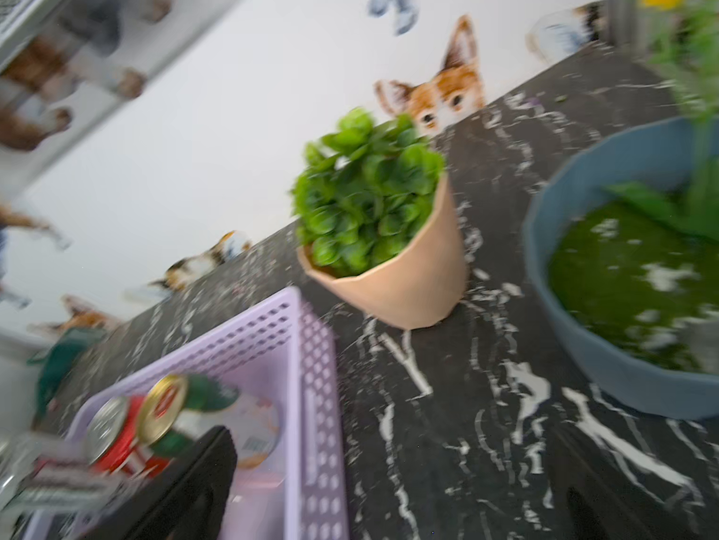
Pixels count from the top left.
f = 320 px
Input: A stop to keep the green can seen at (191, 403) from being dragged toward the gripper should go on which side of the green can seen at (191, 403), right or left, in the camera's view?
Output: Right.
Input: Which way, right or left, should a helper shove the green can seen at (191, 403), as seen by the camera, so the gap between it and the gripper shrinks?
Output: Right.
